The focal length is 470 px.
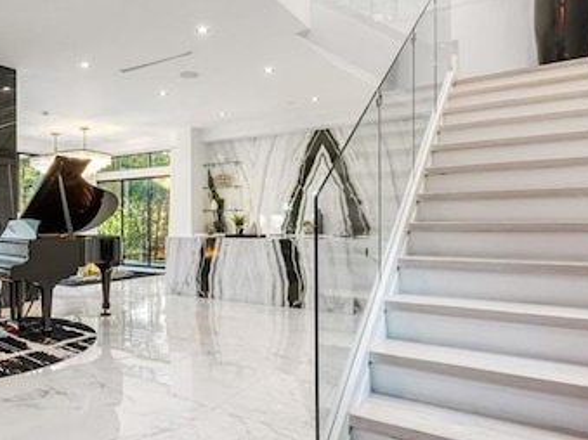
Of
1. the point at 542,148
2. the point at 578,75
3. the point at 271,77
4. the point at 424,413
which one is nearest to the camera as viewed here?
the point at 424,413

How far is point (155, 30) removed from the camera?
4950 millimetres

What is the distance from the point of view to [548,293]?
2.56 m

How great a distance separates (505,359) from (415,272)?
675 mm

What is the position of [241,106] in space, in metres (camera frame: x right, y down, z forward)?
(-1.02, -2.08, 8.62)

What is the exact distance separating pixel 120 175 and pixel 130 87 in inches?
221

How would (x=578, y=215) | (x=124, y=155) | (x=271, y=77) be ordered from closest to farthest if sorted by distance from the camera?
(x=578, y=215) → (x=271, y=77) → (x=124, y=155)

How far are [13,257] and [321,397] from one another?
11.8ft

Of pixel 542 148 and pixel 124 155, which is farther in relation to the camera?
pixel 124 155

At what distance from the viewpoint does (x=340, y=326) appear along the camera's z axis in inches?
86.5

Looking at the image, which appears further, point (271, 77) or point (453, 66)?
point (271, 77)

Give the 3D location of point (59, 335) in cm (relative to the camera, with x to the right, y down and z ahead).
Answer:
(-234, 116, 427)

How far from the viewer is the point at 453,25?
259 inches

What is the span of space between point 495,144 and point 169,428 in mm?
2881

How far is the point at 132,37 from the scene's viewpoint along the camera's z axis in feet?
16.6

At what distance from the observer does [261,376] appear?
138 inches

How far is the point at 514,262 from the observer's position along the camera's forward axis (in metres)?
2.63

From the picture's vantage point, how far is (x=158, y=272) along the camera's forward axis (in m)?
10.6

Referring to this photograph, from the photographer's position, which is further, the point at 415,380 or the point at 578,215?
the point at 578,215

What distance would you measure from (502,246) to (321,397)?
1540 mm

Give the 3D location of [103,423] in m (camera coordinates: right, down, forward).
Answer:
(-1.09, 1.17, 2.48)

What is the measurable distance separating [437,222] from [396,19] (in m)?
3.82

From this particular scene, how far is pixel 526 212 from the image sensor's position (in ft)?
10.2
